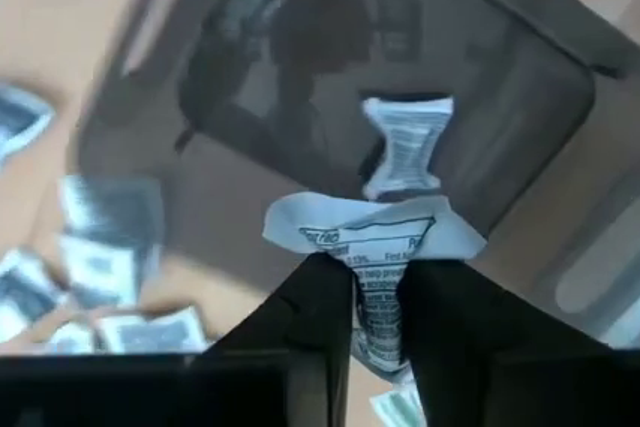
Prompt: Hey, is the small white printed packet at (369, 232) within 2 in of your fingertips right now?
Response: yep

